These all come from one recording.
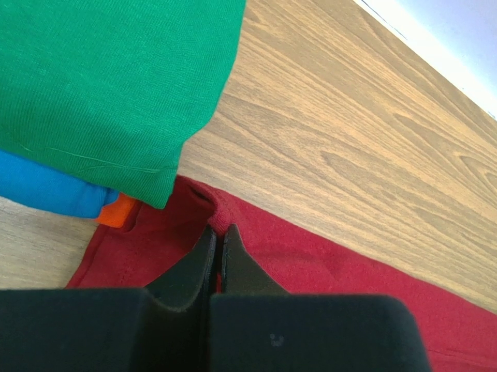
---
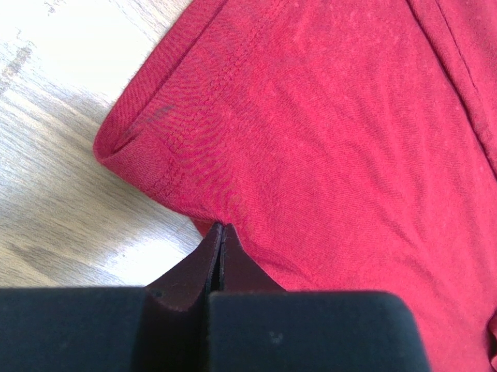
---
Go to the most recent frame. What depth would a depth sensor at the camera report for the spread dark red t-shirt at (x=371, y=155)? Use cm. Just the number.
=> 22.8
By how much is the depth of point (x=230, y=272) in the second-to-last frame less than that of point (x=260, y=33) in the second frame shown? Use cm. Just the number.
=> 8.4
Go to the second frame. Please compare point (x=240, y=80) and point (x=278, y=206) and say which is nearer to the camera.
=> point (x=240, y=80)
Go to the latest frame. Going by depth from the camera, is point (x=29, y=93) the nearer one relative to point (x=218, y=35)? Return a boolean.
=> true
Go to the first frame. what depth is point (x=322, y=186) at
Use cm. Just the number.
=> 26.8
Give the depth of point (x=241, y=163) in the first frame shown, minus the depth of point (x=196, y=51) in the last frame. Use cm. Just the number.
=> 7.7
